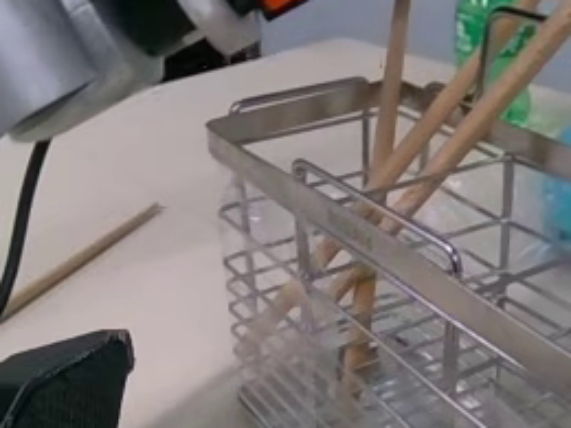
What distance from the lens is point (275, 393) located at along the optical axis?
33.3cm

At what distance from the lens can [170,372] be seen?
42.3 cm

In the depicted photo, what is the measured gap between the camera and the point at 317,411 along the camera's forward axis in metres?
0.301

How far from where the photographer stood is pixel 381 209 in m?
0.239

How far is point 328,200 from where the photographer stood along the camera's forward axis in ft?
0.763

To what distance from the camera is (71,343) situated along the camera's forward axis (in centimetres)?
9.1

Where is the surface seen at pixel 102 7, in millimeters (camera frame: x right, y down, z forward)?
(-54, -61, 267)

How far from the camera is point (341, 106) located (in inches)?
12.23

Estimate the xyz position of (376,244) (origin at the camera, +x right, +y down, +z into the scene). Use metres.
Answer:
(0.023, 0.008, 0.216)

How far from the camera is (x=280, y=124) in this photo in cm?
30.0

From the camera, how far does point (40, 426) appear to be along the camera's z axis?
74mm
